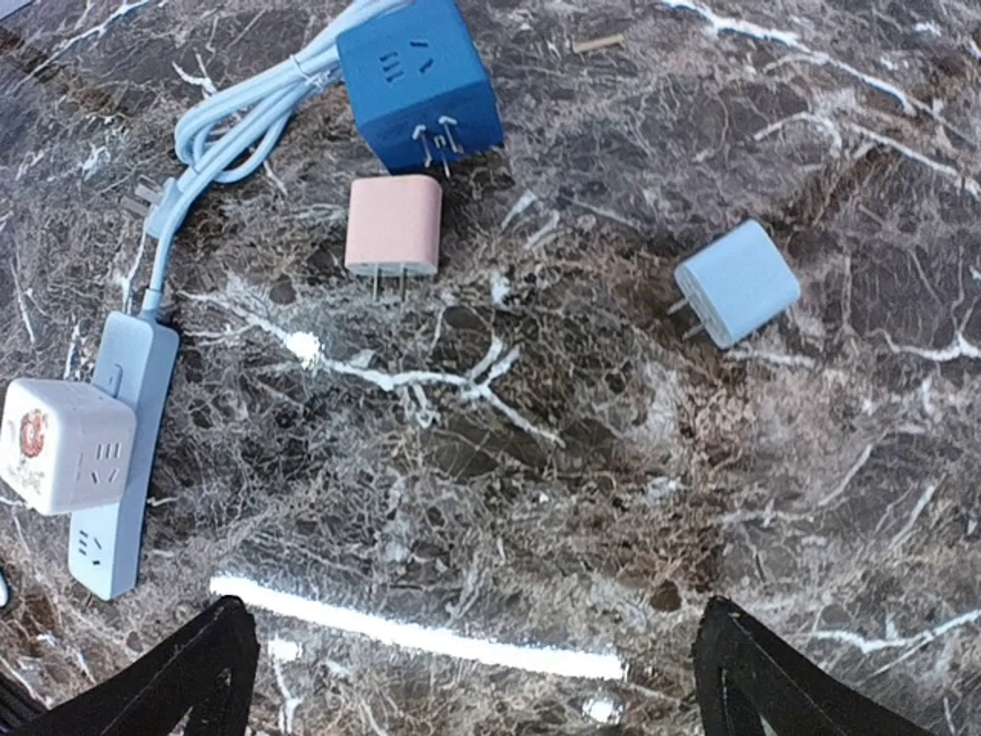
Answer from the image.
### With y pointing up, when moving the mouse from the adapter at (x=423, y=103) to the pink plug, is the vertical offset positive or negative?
Negative.

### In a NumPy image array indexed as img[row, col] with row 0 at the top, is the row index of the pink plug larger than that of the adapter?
Yes.

